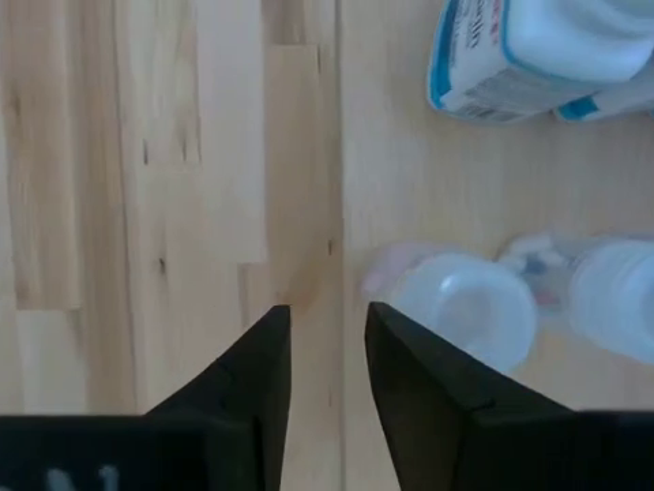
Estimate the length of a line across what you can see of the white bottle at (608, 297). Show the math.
Physical span ≈ 3.1 cm
Edge pixels: (608, 348), (610, 238)
Apparent span = √((610 − 608)² + (348 − 238)²) = 110 px
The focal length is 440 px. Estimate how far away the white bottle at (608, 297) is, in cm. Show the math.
Depth = focal length × physical span / apparent span = 440 × 3.1 / 110 = 12.4 cm
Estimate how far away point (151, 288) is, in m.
0.310
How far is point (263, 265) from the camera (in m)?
0.313
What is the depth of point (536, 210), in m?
0.169
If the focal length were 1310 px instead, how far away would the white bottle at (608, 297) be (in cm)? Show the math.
Depth = focal length × physical span / apparent span = 1310 × 3.1 / 110 = 36.9 cm
